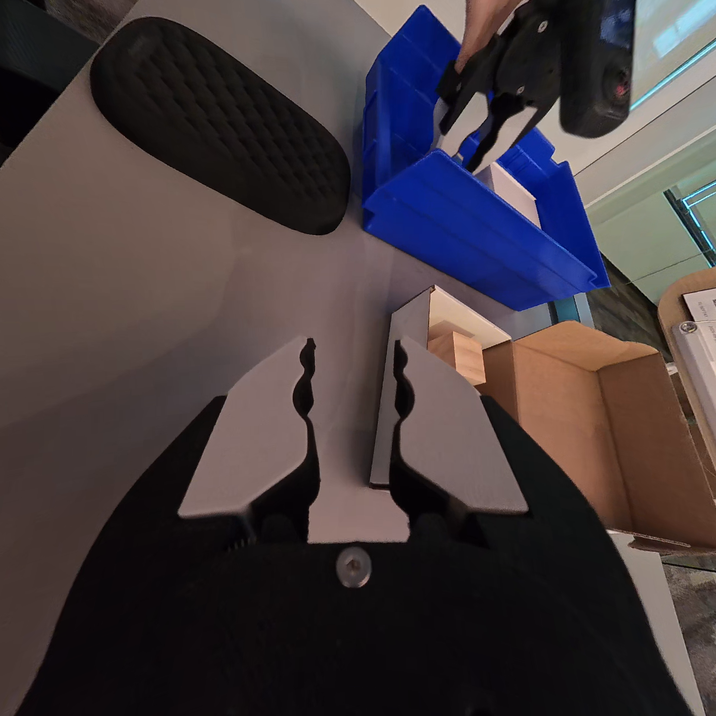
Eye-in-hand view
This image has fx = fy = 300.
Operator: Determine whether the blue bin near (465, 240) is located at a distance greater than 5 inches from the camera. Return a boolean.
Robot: true
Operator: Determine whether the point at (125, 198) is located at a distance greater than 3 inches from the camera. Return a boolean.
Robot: true
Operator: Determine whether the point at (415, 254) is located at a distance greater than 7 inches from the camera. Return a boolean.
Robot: true
